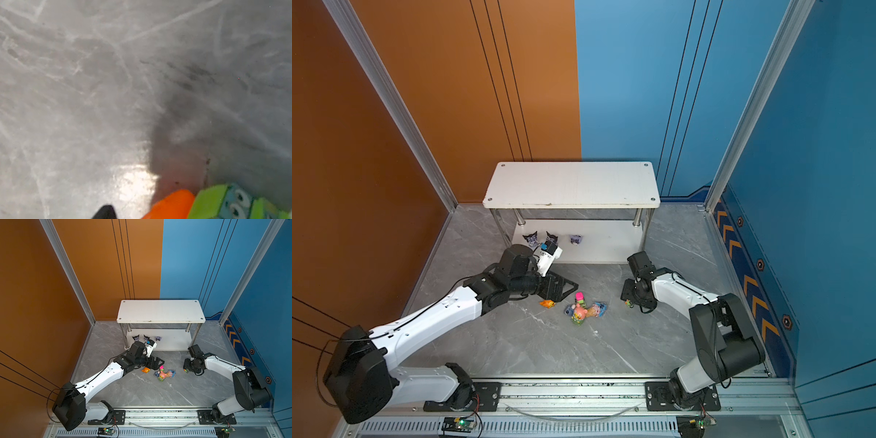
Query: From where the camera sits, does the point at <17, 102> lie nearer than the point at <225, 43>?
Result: Nope
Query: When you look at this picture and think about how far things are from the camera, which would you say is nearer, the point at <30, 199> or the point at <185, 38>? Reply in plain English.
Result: It's the point at <185, 38>.
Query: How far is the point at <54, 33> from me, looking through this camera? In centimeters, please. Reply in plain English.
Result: Its depth is about 11.3 cm.
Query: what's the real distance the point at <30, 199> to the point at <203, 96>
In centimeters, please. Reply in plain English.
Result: 8.9 cm
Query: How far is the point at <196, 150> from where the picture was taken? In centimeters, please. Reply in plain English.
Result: Around 10.7 cm.
